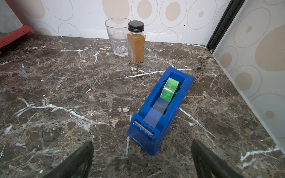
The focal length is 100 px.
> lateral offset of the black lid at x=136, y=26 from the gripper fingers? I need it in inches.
Probably 0.6 in to the left.
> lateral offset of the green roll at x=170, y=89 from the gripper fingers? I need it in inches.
Probably 1.9 in to the right.
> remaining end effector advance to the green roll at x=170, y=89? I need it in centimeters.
That'd be 9.2 cm.
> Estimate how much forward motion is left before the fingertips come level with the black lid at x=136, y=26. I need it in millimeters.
Estimated 228 mm.
